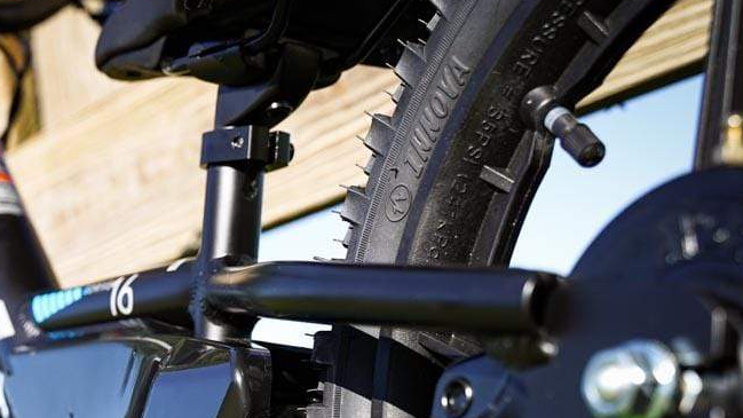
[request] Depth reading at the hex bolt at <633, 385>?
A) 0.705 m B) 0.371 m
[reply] A)
